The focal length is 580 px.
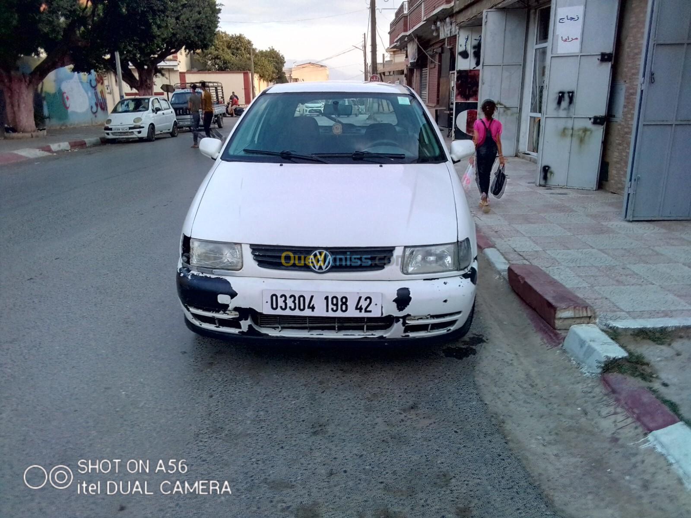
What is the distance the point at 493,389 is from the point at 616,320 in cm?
121

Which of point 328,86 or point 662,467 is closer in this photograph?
point 662,467

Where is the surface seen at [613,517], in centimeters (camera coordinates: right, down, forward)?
(111, 106, 240)

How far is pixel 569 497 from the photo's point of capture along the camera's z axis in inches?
99.3

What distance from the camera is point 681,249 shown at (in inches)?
225

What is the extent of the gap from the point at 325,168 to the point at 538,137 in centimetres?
971

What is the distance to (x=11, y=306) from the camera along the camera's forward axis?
15.1ft

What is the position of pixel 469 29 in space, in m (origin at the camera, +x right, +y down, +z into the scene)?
(3.33, -6.18, 15.65)

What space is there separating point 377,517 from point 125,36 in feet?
74.3

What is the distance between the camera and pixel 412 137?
445 centimetres

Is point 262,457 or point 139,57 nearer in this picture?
point 262,457

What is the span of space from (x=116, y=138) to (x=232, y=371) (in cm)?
1897

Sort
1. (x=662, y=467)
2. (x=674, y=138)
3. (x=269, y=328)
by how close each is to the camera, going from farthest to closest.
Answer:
(x=674, y=138), (x=269, y=328), (x=662, y=467)

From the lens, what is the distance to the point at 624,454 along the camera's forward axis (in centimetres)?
279

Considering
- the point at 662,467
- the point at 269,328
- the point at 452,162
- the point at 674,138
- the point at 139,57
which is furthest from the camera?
the point at 139,57

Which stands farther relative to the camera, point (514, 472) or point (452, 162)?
point (452, 162)

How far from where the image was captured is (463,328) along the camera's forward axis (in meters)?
3.54

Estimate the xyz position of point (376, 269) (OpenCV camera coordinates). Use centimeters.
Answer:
(17, 6, 326)

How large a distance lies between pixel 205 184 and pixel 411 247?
1.51 metres

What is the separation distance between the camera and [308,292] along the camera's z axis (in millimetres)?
3209

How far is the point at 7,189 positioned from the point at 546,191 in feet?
30.6

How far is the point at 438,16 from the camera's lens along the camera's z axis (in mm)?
19219

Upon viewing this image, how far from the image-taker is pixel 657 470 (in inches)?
104
